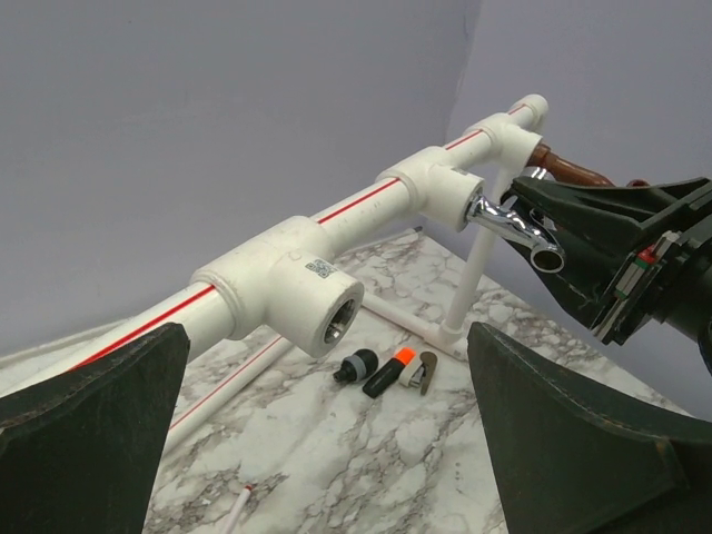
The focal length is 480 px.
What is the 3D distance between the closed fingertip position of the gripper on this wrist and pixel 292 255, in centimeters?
6.0

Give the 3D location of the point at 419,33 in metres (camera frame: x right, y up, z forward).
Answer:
(0.104, 0.379, 0.785)

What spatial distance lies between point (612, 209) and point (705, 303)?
0.068 metres

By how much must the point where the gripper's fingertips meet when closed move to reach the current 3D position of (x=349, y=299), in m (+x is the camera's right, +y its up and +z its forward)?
(0.007, 0.007, 0.051)

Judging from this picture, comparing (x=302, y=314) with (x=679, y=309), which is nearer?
(x=302, y=314)

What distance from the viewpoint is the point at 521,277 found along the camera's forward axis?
3.009ft

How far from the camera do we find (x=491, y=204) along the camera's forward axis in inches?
11.82

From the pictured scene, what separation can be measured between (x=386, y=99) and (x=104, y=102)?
44.7 centimetres

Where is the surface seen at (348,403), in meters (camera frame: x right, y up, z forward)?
(-0.010, -0.181, 0.637)

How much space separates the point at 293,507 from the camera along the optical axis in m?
0.511

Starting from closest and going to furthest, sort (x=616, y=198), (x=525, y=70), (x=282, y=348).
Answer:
(x=616, y=198) → (x=282, y=348) → (x=525, y=70)

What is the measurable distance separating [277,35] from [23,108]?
309 mm

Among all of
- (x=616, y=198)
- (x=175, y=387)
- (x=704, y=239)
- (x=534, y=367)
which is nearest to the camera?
(x=534, y=367)

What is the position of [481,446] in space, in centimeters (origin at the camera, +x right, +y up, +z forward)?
(16.0, -23.0, 61.3)

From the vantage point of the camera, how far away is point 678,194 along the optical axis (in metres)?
0.277

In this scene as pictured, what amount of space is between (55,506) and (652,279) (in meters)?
0.271

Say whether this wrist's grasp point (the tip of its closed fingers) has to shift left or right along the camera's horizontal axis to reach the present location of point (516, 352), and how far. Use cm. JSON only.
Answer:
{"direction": "right", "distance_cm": 4.7}

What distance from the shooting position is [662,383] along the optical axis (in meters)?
0.776

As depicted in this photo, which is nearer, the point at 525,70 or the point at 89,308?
the point at 89,308

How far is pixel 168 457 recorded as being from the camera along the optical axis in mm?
535

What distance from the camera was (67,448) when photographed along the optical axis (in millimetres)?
83

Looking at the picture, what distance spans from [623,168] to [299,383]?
0.580 meters

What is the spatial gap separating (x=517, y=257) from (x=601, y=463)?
88.3 cm

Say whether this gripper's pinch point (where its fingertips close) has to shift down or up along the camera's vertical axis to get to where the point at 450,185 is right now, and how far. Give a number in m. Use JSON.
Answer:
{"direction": "up", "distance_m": 0.070}

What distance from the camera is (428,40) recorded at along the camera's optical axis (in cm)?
80.5

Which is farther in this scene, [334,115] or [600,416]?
[334,115]

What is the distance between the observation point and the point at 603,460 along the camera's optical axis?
0.237ft
